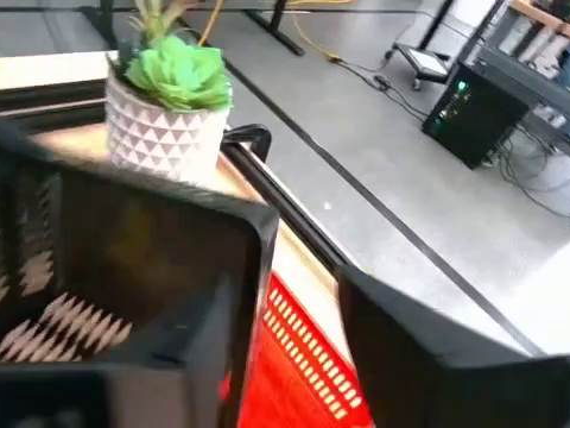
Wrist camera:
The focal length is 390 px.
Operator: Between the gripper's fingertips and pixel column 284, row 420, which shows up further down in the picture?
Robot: Pixel column 284, row 420 is further down in the picture.
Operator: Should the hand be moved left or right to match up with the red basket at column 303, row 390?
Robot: Right, judging by the image.
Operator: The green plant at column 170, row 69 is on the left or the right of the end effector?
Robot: The green plant at column 170, row 69? left.
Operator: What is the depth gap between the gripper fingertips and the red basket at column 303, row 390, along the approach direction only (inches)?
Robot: 6.8 inches ahead.
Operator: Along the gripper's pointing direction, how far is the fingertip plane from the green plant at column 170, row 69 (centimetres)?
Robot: About 29.3 centimetres along the axis.
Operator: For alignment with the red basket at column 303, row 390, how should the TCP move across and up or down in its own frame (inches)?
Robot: It's 1.4 inches to the right and 8.4 inches down in the gripper's frame.
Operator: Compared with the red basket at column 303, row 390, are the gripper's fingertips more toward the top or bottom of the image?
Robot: The gripper's fingertips are closer to the top edge than the red basket at column 303, row 390.
